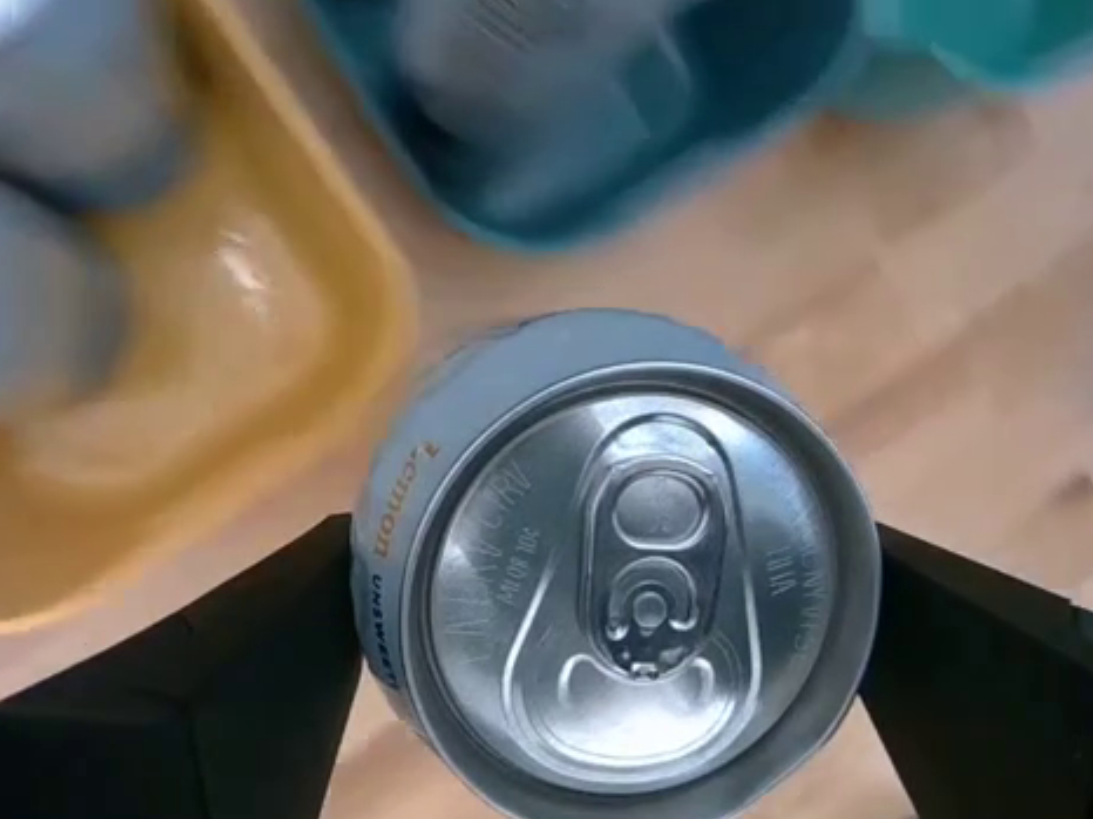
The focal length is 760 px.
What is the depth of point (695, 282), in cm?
29.7
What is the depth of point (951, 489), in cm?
33.5
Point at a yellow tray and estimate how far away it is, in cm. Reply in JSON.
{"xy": [78, 493], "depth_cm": 24.8}
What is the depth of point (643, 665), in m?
0.082
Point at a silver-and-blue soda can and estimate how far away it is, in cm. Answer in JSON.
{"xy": [26, 71], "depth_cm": 14.0}
